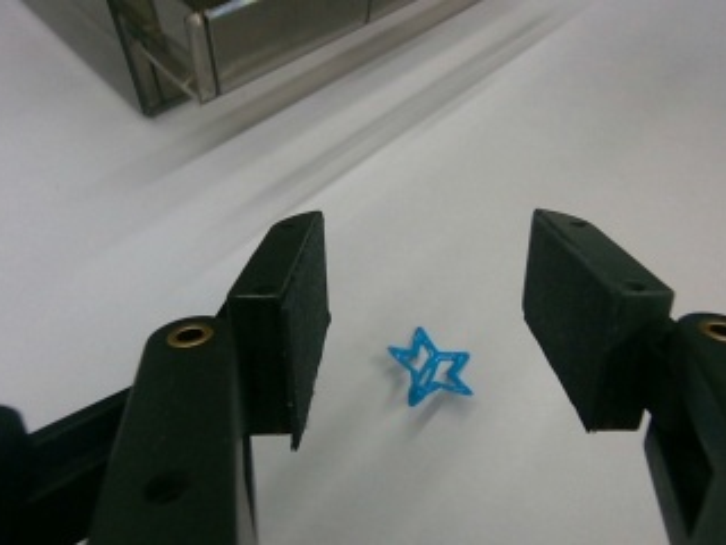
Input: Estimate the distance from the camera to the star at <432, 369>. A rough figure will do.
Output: 17 centimetres
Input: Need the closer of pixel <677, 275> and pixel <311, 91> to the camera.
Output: pixel <677, 275>
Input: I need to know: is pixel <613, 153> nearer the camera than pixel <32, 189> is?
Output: no
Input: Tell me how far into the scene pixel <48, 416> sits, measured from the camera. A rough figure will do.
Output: 15 centimetres
